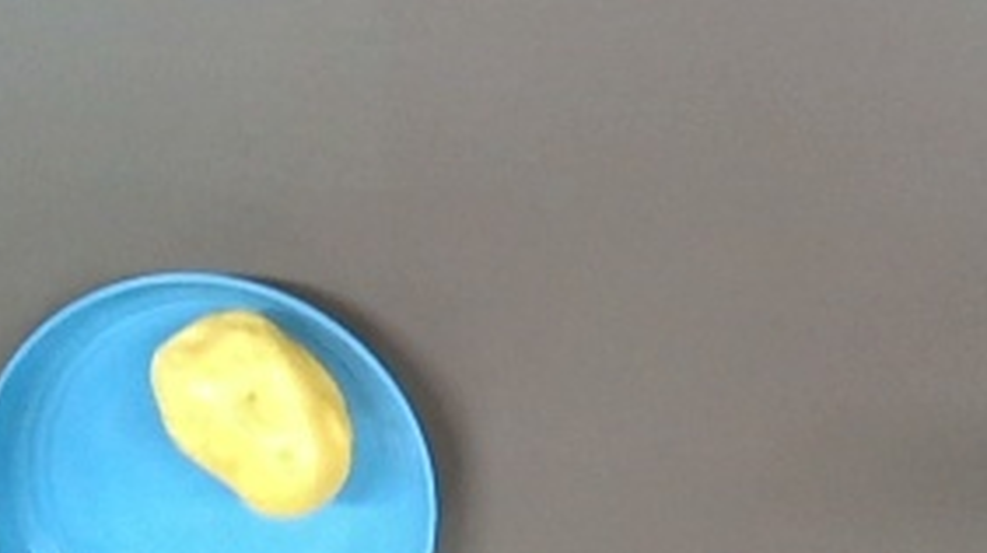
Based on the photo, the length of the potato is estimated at 8.9cm.
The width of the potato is 6.2cm.
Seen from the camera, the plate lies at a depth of 59.2cm.
